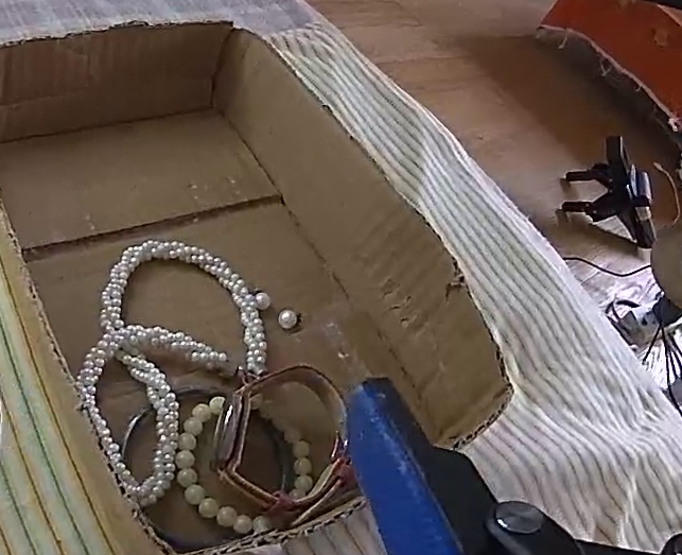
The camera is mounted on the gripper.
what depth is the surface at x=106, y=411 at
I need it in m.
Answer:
About 0.249 meters from the camera.
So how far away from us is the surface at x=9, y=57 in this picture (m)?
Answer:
0.280 meters or so.
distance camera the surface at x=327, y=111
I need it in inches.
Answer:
It's roughly 13.1 inches from the lens.
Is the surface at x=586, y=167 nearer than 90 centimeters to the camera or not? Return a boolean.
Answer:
False
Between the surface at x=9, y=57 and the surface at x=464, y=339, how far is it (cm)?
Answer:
About 25.7 centimeters.
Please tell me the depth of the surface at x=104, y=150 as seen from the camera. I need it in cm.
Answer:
The depth is 33.5 centimeters.
